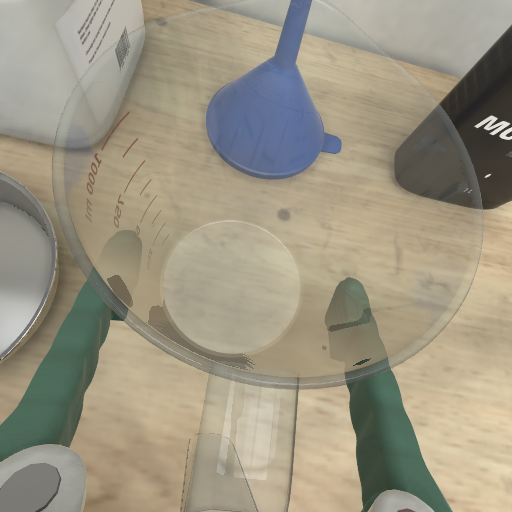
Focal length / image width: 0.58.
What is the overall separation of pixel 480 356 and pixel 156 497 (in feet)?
0.885

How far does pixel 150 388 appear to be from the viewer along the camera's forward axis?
0.213 metres

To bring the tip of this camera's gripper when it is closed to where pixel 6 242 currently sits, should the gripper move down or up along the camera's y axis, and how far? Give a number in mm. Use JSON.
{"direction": "up", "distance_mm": 23}

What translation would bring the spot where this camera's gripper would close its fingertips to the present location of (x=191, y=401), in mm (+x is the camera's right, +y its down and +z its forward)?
(-35, 87, 38)

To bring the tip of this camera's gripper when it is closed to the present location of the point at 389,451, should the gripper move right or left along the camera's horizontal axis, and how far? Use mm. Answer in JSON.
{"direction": "right", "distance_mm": 46}

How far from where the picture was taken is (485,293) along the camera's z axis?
283mm

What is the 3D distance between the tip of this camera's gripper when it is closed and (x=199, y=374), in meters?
0.089

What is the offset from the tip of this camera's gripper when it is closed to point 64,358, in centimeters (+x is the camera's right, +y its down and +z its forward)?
(-4.4, 1.5, -9.0)

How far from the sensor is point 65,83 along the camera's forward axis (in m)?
0.203

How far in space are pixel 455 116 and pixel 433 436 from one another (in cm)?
24.1

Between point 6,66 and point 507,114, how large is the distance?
0.316 m

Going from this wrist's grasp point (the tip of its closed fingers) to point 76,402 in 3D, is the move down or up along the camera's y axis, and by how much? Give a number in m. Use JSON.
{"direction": "down", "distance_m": 0.025}

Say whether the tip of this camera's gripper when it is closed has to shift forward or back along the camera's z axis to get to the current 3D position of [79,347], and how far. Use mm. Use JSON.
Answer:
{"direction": "back", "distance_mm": 84}

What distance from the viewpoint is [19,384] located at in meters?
0.201

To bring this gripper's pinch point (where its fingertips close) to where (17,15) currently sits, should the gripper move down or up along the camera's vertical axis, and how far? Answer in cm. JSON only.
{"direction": "up", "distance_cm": 13.8}

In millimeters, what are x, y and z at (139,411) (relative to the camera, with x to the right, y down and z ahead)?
(-78, 104, 207)

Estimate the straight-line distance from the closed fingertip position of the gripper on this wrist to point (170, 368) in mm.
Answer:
93

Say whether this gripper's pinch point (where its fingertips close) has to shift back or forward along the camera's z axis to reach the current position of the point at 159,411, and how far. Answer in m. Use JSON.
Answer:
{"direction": "forward", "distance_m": 0.033}

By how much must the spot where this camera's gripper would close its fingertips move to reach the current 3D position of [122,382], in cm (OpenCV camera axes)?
(-8.1, 7.2, 3.5)

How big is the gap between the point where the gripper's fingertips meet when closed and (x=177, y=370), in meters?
0.092
